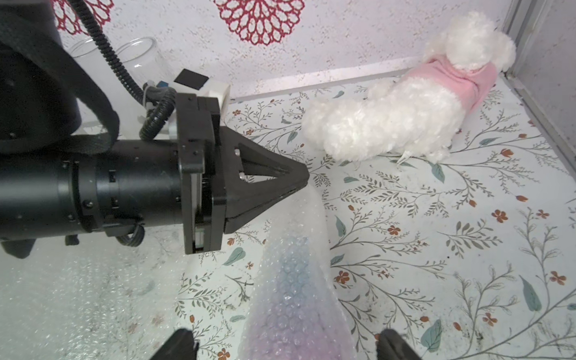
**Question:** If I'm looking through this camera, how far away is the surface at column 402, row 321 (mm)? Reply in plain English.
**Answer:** The surface at column 402, row 321 has a depth from the camera of 296 millimetres.

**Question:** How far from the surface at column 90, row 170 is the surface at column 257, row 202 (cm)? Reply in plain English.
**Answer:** Measured point to point, the surface at column 257, row 202 and the surface at column 90, row 170 are 10.4 centimetres apart.

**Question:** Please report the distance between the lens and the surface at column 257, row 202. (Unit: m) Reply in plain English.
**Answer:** The camera is separated from the surface at column 257, row 202 by 0.199 metres.

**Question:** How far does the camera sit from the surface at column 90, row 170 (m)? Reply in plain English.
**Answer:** The surface at column 90, row 170 is at a depth of 0.158 metres.

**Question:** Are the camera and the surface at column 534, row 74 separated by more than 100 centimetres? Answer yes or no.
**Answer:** No.

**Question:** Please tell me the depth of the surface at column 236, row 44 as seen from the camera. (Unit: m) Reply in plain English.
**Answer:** The range from the camera to the surface at column 236, row 44 is 0.585 metres.

